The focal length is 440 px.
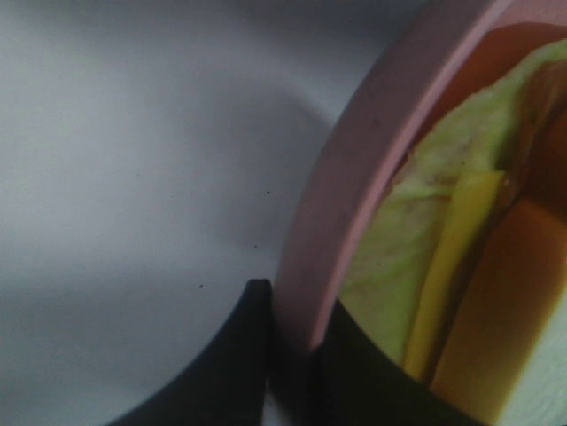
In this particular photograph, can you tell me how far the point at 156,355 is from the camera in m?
0.248

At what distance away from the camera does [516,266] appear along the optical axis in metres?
0.100

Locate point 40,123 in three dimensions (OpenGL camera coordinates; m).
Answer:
(-0.102, 0.030, -0.188)

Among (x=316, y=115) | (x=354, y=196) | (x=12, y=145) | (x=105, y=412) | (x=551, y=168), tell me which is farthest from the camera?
(x=316, y=115)

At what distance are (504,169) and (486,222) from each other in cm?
1.3

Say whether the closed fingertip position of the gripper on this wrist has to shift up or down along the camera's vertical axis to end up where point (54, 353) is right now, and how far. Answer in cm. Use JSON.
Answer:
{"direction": "down", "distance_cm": 4.2}

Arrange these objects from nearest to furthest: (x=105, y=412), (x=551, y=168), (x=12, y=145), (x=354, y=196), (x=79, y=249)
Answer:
(x=354, y=196) → (x=551, y=168) → (x=12, y=145) → (x=79, y=249) → (x=105, y=412)

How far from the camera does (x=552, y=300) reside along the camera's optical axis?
98mm

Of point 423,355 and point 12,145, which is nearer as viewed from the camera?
point 423,355

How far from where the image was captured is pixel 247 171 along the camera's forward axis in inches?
10.46

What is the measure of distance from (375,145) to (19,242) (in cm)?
17.4

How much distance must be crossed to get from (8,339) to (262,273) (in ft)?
0.470

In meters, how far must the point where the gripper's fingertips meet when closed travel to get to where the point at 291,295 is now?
0.035

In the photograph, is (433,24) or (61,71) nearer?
(433,24)

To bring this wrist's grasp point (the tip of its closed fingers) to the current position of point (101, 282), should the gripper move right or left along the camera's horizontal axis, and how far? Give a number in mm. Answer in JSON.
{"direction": "left", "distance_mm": 89}

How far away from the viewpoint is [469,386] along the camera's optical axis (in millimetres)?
109

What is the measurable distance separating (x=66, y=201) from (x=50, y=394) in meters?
0.094

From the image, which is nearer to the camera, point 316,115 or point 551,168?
point 551,168

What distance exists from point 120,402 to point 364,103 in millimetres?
226

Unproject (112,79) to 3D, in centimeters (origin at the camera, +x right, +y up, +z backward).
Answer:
(-7.8, 5.3, -20.4)

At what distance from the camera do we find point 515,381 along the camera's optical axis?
0.342 ft

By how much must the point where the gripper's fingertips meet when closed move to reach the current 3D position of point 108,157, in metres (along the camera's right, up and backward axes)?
(-0.082, 0.049, -0.089)

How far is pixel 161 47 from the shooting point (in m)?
0.217

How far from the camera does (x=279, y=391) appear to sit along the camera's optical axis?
9.2 centimetres

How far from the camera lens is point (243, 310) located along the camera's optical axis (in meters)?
0.097

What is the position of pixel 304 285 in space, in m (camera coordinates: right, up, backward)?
(0.004, -0.017, -0.084)

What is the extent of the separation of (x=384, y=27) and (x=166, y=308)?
0.795 feet
